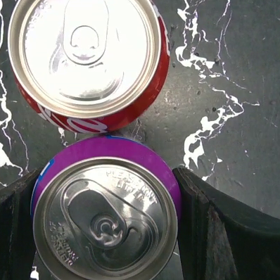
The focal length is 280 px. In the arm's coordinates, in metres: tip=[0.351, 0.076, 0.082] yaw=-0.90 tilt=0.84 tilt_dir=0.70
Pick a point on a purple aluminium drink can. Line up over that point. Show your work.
Purple aluminium drink can: pixel (105, 227)
Going straight down, the gripper lands at: (111, 173)
Gap right in the image ~ 0.001 m
Gap up in the image ~ -0.012 m
Image right, in the arm's axes = (cos(yaw), sin(yaw)) = (cos(-0.90), sin(-0.90)) = (0.622, -0.783)
Image up, in the arm's axes = (-sin(yaw), cos(yaw)) = (0.783, 0.622)
Move = gap right * image right + gap up * image up = 0.001 * (0.622, -0.783) + (-0.012) * (0.783, 0.622) = (-0.009, -0.008) m
New position = tip + move = (0.351, 0.076) + (-0.009, -0.008) = (0.342, 0.068) m
Distance to move = sqrt((-0.009)**2 + (-0.008)**2) = 0.012 m
Lined up already (within 0.02 m)? 0.012 < 0.02, so yes
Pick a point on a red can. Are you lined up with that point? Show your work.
Red can: pixel (87, 47)
Going straight down, the gripper lands at: (111, 173)
Gap right in the image ~ -0.006 m
Gap up in the image ~ 0.052 m
Image right, in the arm's axes = (cos(yaw), sin(yaw)) = (cos(-0.90), sin(-0.90)) = (0.622, -0.783)
Image up, in the arm's axes = (-sin(yaw), cos(yaw)) = (0.783, 0.622)
Move = gap right * image right + gap up * image up = -0.006 * (0.622, -0.783) + 0.052 * (0.783, 0.622) = (0.037, 0.037) m
New position = tip + move = (0.351, 0.076) + (0.037, 0.037) = (0.388, 0.113) m
Distance to move = sqrt(0.037**2 + 0.037**2) = 0.052 m
Lined up (within 0.02 m)? 0.052 >= 0.02, so no
